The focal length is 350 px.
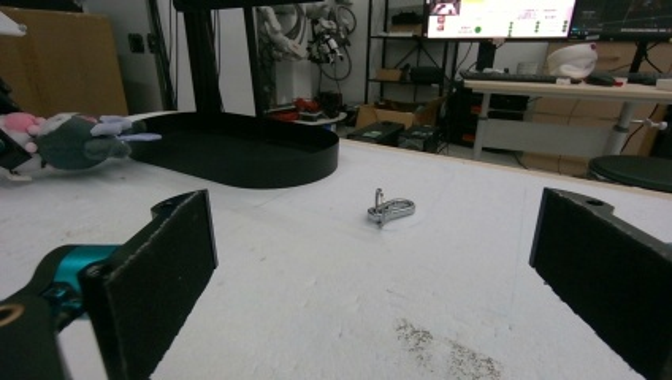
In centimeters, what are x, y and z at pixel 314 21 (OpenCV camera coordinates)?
(-18.0, -140.9, 287.8)

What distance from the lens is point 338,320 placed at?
0.583 feet

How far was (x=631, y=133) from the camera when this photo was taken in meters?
1.905

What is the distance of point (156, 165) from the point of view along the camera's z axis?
0.390 m

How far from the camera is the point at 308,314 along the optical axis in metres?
0.182

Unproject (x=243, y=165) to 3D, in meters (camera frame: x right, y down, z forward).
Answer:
(-0.088, -0.023, 0.327)

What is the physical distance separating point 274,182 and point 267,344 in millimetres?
189

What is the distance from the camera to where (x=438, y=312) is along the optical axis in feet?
0.604

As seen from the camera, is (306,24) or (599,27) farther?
(306,24)

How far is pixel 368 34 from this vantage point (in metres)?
3.089

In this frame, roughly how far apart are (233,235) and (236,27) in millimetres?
2110

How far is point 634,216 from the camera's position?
0.291 meters

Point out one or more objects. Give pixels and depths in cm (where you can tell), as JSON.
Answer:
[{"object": "tray", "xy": [238, 159]}, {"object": "clip", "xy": [389, 209], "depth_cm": 28.6}]

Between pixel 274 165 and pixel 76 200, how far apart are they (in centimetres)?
17.8

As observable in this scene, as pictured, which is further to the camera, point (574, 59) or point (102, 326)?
point (574, 59)

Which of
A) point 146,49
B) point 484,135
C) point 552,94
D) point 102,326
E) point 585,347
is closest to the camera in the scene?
point 102,326

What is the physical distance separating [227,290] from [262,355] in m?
0.053

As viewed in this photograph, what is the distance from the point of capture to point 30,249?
0.765ft
